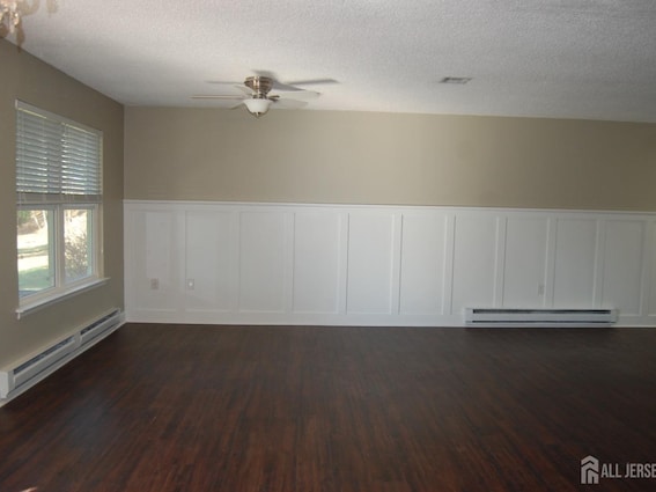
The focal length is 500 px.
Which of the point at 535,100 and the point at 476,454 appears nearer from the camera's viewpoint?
the point at 476,454

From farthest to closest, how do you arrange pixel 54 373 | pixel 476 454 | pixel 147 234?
pixel 147 234 → pixel 54 373 → pixel 476 454

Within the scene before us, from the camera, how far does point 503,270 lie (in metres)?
5.62

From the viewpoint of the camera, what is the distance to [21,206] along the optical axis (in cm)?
346

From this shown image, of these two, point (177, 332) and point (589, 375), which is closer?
point (589, 375)

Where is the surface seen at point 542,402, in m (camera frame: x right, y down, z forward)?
(1.54, 1.12, 3.54)

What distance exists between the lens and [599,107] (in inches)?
191

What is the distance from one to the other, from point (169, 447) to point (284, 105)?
3.56m

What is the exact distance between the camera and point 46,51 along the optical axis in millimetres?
3415

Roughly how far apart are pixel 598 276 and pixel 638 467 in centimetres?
346

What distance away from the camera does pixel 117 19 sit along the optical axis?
2.75 meters

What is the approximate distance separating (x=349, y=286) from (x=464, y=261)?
1.33 meters

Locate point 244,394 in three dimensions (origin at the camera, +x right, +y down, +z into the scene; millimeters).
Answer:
(-596, 1060, 3551)

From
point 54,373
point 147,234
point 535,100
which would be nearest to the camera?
point 54,373

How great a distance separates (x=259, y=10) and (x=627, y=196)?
4.97m

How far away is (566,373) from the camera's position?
417 centimetres

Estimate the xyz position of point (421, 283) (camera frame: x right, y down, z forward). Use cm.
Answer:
(106, 42, 557)

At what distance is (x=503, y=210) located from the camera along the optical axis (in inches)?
220

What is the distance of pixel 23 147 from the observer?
3.47 metres

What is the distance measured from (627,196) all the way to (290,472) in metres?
5.13

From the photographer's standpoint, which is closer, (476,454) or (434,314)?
(476,454)

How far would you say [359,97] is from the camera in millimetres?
4696

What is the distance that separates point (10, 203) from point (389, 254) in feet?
11.8
